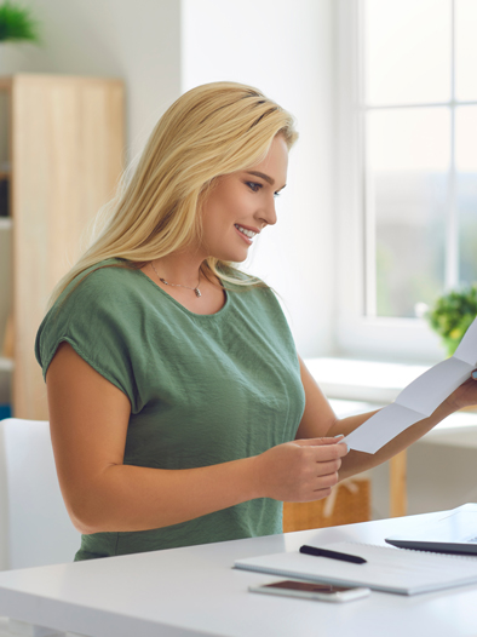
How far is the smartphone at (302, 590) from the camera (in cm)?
231.9
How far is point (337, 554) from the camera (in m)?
2.468
